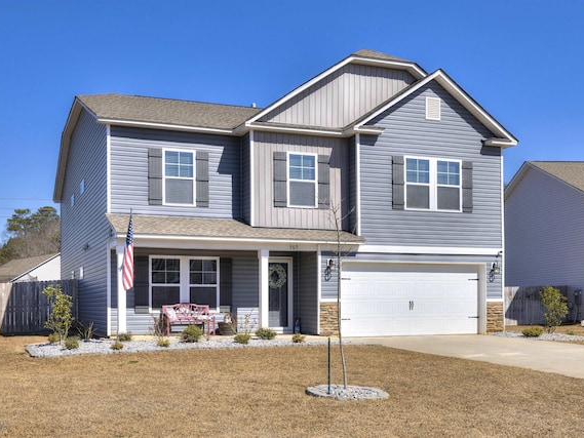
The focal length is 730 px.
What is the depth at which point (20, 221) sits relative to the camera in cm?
7624

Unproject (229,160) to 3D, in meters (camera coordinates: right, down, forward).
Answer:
(-1.73, -1.62, 20.13)

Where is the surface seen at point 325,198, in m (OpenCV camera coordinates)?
(0.93, -0.57, 20.04)

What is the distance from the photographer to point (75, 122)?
23.6m

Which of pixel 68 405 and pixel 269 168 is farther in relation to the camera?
pixel 269 168

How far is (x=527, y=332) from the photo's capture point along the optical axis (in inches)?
781

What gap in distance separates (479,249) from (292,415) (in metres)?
13.5

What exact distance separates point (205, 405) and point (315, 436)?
2.13m

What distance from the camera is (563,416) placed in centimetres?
907

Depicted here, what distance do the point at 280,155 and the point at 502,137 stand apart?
6674mm

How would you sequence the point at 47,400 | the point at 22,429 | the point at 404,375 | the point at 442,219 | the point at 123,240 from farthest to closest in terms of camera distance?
the point at 442,219, the point at 123,240, the point at 404,375, the point at 47,400, the point at 22,429

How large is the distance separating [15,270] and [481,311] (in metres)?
41.1

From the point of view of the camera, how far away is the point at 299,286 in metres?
20.4

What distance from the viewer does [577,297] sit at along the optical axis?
28729 millimetres

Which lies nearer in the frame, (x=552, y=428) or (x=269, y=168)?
(x=552, y=428)

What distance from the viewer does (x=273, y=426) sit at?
329 inches

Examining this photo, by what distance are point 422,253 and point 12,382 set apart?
1218 cm

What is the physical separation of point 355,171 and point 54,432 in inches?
522

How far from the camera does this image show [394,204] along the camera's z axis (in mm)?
20183

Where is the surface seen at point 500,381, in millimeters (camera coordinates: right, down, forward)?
(3362, 2616, 11781)

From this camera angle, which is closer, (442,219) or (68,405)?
(68,405)

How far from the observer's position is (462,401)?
394 inches

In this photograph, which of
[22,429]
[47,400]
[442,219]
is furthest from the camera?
[442,219]
